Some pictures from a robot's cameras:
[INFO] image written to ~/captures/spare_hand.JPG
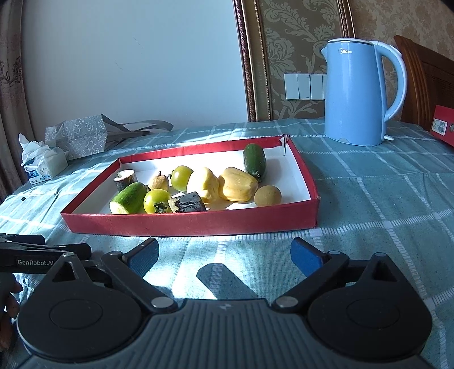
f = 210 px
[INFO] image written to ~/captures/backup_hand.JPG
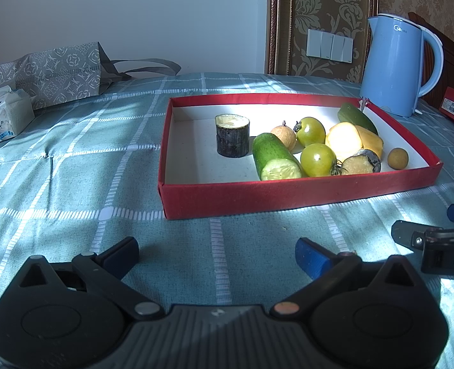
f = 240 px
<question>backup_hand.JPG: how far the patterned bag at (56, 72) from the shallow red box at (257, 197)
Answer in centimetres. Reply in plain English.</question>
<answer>Best guess: 48.9 cm.</answer>
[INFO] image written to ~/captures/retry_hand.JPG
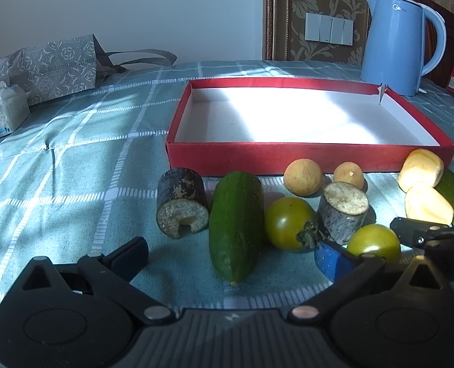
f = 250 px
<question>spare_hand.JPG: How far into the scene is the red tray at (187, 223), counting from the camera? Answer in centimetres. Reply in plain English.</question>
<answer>Around 19.9 cm.</answer>
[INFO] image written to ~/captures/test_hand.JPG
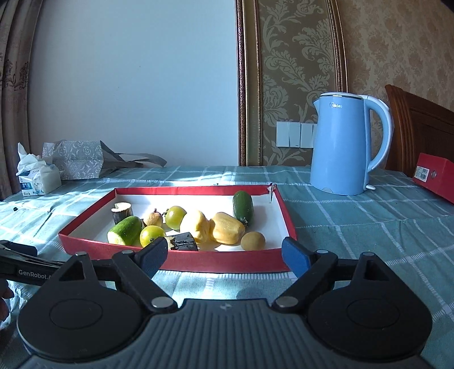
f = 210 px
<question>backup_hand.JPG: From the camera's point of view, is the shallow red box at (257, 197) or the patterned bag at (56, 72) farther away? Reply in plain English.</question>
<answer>The patterned bag is further away.</answer>
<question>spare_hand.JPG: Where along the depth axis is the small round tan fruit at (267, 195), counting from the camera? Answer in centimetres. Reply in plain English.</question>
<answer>That's 22.2 cm.</answer>
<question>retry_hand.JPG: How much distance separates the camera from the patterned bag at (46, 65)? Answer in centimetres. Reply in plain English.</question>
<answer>Close to 38.0 cm.</answer>
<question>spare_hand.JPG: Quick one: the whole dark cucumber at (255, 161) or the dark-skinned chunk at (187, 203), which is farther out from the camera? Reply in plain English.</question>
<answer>The more distant is the whole dark cucumber.</answer>
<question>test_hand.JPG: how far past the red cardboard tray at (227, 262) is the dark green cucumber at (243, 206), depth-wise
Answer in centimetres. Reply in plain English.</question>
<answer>It's 10.2 cm deeper.</answer>
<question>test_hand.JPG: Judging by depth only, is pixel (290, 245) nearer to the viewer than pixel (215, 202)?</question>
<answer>yes</answer>
